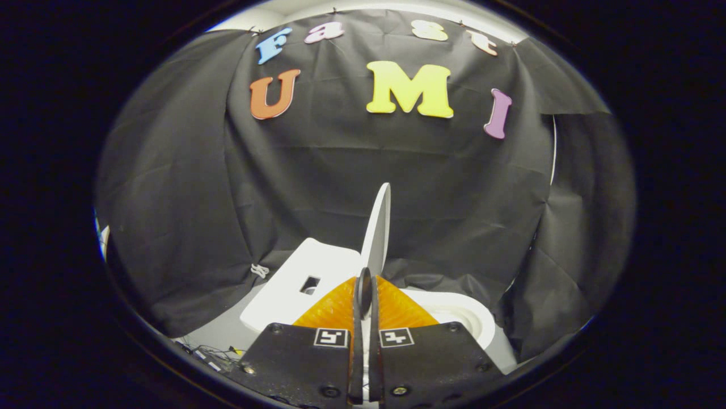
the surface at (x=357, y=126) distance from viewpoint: 70.8 cm.
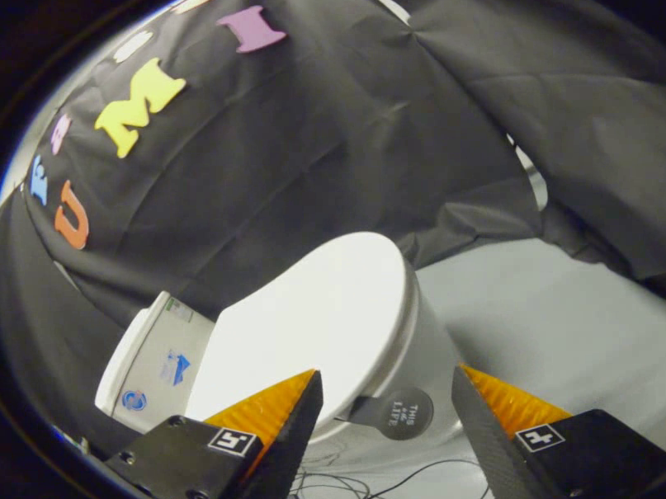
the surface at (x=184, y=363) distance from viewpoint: 42.8 cm.
